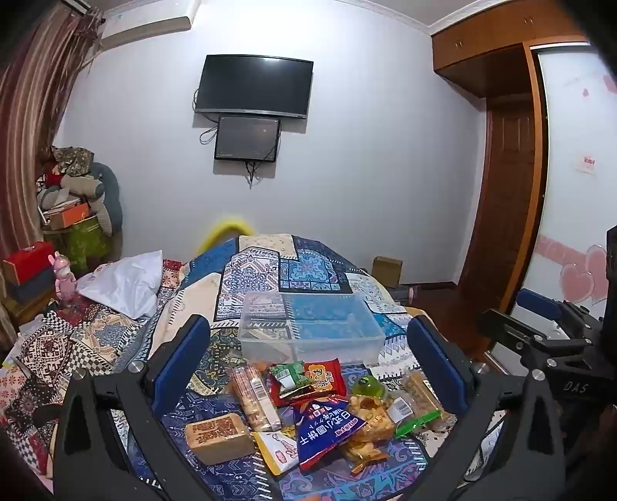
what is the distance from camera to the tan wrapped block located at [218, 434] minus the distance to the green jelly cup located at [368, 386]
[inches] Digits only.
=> -4.4
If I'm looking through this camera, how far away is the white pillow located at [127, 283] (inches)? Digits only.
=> 30.1
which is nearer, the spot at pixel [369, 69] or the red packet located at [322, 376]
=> red packet located at [322, 376]
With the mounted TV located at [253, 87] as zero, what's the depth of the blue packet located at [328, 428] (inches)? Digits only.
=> -39.0
